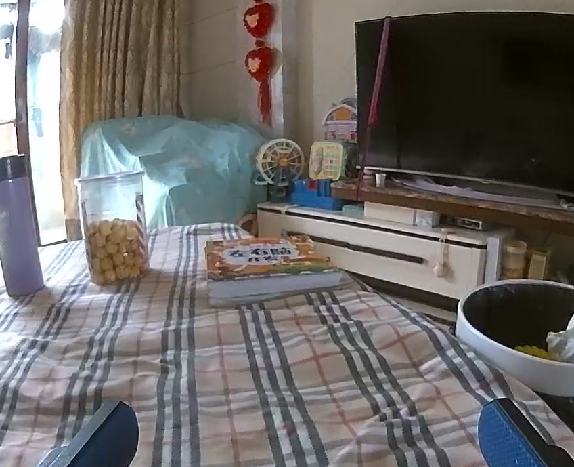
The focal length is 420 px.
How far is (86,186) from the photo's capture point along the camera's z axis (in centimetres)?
52.5

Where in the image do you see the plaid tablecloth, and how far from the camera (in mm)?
(257,413), 278 mm

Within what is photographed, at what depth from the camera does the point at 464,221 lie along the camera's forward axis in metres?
1.59

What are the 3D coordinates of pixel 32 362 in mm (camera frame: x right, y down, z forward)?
(-237, 111, 322)

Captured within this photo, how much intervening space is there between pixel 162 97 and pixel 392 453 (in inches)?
116.52

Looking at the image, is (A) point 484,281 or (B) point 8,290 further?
(A) point 484,281

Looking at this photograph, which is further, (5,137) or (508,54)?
(5,137)

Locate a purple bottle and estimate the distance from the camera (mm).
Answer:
(15, 226), 498 mm

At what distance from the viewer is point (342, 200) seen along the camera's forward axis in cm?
190.9

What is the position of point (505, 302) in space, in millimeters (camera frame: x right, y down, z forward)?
(254, 75, 433)

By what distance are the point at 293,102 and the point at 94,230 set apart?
194.3 centimetres

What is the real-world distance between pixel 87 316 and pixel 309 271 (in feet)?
0.89

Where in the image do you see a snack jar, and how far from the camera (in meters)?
(112, 231), 0.539 meters

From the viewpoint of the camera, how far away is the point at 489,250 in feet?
4.60

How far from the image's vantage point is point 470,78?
1.47m

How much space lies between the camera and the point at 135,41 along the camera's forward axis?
250.8 centimetres

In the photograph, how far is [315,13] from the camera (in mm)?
2130

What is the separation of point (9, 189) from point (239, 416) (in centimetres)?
45.7

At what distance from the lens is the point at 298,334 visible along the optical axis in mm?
375

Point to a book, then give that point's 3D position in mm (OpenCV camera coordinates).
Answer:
(267, 261), at (-26, 36, 540)

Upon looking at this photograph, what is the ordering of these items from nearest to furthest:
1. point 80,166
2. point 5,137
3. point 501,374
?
point 501,374 → point 80,166 → point 5,137

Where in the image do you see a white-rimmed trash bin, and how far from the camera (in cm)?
(487, 341), 31.4 cm
